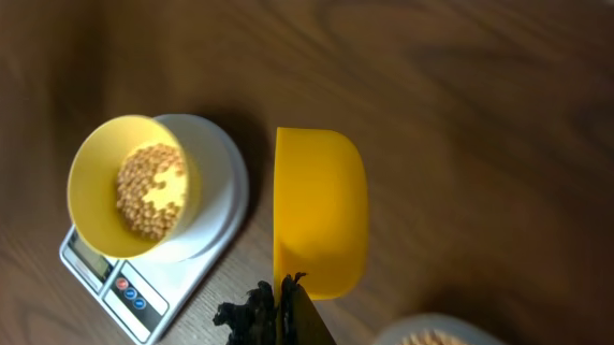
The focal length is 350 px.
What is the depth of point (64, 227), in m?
0.403
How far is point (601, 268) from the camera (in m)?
0.260
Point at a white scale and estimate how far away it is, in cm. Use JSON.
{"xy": [141, 288], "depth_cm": 34.3}
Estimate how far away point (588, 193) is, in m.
0.267
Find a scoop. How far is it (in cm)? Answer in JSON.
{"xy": [320, 181], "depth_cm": 11.9}
